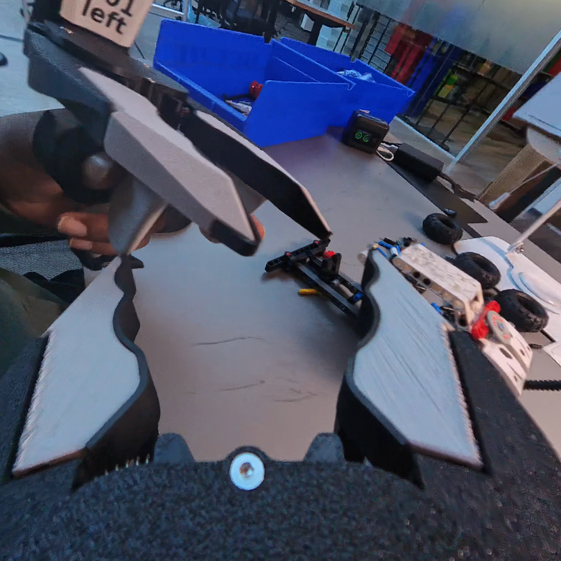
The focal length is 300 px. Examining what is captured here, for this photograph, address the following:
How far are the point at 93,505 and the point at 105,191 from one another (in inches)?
4.74

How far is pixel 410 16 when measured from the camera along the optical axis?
4.167m

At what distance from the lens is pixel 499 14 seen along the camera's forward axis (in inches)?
135.48

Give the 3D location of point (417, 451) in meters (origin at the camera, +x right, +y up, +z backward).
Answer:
(0.026, -0.034, -0.062)

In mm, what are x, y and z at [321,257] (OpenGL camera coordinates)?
(43, 25, -336)

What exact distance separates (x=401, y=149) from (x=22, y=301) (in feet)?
2.326

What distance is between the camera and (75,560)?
0.039 meters

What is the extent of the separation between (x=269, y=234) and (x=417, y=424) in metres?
0.287

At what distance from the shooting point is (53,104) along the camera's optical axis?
161.1 centimetres

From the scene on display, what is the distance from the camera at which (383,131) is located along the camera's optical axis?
624 mm

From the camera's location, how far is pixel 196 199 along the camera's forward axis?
0.091m

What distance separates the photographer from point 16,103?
1.476 meters

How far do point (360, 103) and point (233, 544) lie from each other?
2.623 feet

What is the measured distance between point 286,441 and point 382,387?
14.6 cm

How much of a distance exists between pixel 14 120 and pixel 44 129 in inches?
1.97

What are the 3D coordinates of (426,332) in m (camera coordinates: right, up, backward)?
(0.041, -0.015, -0.091)

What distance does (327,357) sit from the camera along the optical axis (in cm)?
25.5

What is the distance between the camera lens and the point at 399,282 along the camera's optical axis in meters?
0.113
